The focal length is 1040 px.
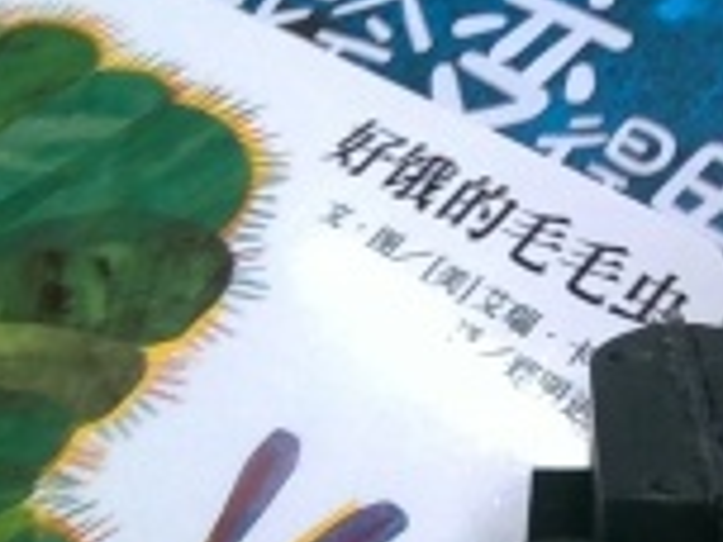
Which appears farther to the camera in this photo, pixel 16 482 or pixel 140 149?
pixel 140 149

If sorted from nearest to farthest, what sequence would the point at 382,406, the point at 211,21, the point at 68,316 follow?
the point at 382,406
the point at 68,316
the point at 211,21

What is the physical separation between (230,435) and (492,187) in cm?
4.7

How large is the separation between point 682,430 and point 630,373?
11mm

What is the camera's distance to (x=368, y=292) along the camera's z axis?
0.443ft

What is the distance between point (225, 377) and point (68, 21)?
7.9 centimetres

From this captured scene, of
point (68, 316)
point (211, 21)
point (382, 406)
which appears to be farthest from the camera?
point (211, 21)

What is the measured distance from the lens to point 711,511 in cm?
6.7

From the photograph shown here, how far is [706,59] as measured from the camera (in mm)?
144

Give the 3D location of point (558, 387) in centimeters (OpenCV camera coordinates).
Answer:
(2.0, 1.2, 10.2)

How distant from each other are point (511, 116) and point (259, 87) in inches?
1.55

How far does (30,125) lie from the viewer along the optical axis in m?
0.170

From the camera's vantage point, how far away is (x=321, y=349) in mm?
132

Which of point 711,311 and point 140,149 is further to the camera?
point 140,149

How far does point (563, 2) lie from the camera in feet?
0.525

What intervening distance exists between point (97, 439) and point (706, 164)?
0.275 ft

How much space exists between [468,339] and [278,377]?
2.7cm

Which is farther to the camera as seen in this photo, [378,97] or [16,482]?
[378,97]

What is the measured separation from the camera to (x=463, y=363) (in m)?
0.111

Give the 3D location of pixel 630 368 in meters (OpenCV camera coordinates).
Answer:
(0.023, 0.008, 0.086)

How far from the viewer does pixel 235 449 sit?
12.6 cm

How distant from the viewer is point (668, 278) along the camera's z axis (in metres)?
0.122

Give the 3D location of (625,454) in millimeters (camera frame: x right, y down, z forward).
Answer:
(19, 14, 74)
